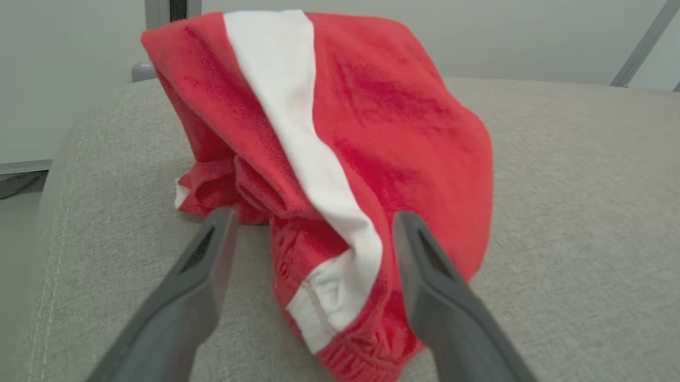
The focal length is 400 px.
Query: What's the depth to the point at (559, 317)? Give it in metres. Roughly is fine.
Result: The camera is 0.19 metres from the point at (559, 317).
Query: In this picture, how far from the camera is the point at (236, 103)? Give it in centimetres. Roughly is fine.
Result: The camera is 14 centimetres from the point at (236, 103).
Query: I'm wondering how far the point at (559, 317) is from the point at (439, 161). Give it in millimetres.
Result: Close to 107 millimetres.
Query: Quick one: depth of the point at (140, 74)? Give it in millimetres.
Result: Somewhere near 580 millimetres.
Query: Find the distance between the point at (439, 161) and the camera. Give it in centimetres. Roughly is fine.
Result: Its depth is about 15 centimetres.
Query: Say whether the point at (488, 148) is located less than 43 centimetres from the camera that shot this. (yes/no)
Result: yes
